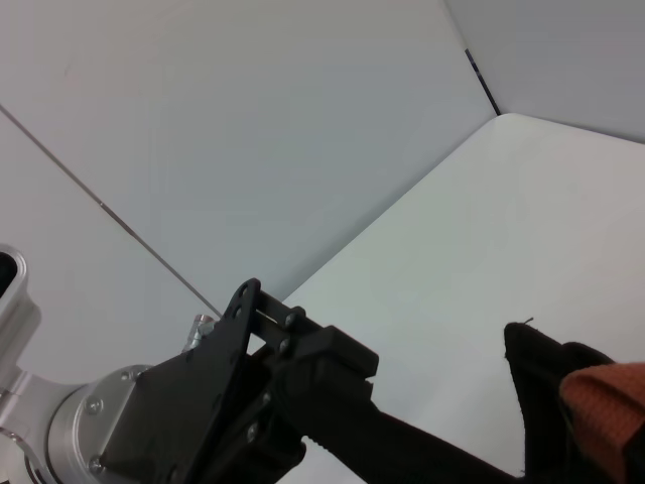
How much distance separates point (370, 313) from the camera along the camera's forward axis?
592 millimetres

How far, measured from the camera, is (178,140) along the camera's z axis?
2.009 feet

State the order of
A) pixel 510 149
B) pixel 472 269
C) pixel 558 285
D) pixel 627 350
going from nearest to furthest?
1. pixel 627 350
2. pixel 558 285
3. pixel 472 269
4. pixel 510 149

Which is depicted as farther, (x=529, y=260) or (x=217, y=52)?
(x=217, y=52)

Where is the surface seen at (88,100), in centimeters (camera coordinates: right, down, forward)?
(-22.3, -13.3, 57.0)

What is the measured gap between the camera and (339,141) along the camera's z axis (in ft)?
2.214

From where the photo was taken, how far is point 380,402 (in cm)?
50.8

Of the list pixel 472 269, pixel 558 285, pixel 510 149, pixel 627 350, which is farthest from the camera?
pixel 510 149

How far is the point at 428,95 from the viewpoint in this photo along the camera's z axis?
0.693m

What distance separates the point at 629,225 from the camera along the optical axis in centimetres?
48.8

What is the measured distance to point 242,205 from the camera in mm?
661

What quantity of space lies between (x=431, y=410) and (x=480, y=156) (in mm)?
319

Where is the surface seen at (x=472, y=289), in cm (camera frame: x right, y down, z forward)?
(12.5, 4.1, 53.6)

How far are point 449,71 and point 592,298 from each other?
0.337 meters

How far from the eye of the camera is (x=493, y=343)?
1.576ft

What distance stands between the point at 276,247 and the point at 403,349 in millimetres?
223

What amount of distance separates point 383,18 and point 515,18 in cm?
14.1

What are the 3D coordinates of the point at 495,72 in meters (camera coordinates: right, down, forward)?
(0.181, -0.188, 0.672)

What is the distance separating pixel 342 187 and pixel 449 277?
190mm

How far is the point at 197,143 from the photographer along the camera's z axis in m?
0.620

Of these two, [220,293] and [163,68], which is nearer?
[163,68]

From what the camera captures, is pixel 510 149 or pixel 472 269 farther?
pixel 510 149

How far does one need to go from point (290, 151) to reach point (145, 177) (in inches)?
6.03
